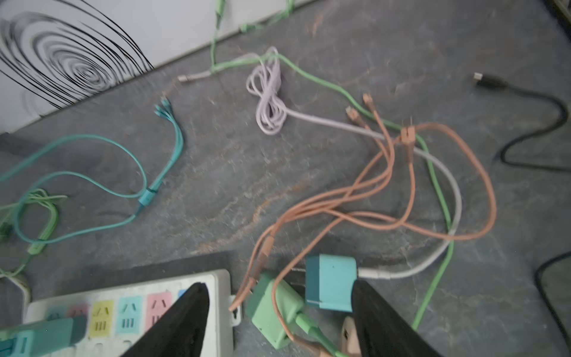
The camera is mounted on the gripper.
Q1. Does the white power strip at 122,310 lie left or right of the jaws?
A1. Relative to my fingers, the white power strip at 122,310 is on my left.

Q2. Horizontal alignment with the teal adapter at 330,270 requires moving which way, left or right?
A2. To reach the teal adapter at 330,270, the hand has to go right.

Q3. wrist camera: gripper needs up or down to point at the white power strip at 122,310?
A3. Pointing the TCP at the white power strip at 122,310 means moving it in the image down.

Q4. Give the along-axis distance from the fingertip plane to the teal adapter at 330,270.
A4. Along where the gripper points, the separation between its tips and the teal adapter at 330,270 is 6.1cm.

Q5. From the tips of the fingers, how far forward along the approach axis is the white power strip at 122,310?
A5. In the gripper's forward direction, the gap from the tips to the white power strip at 122,310 measures 8.0cm.

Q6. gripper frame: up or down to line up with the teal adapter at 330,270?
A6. In the tool frame, the vertical direction toward the teal adapter at 330,270 is down.

